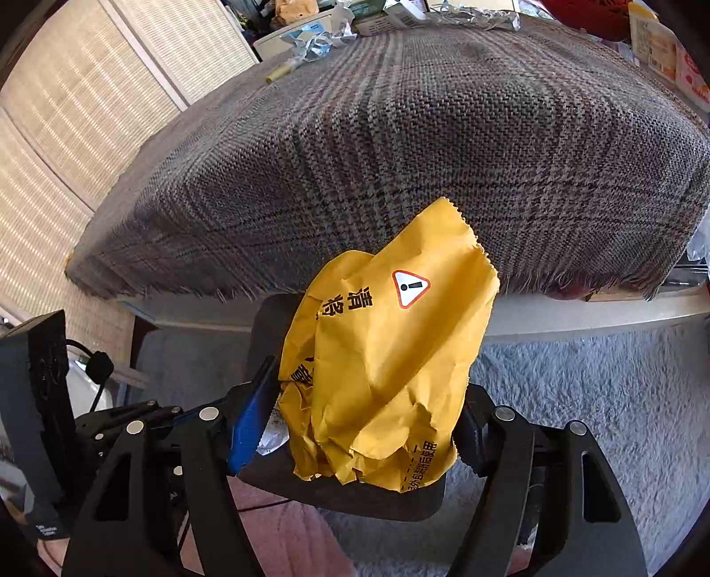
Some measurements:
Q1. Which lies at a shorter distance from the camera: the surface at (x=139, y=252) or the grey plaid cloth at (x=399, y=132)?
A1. The grey plaid cloth at (x=399, y=132) is nearer.

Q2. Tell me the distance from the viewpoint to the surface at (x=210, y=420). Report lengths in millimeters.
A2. 71 mm or so.

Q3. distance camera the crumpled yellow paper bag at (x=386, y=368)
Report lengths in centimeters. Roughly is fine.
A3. The crumpled yellow paper bag at (x=386, y=368) sits about 7 cm away.

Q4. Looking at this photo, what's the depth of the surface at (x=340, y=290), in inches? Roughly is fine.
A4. Depth: 3 in.

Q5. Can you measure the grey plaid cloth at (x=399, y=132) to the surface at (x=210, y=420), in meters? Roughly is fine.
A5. Roughly 0.13 m.

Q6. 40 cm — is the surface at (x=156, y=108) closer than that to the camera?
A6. No

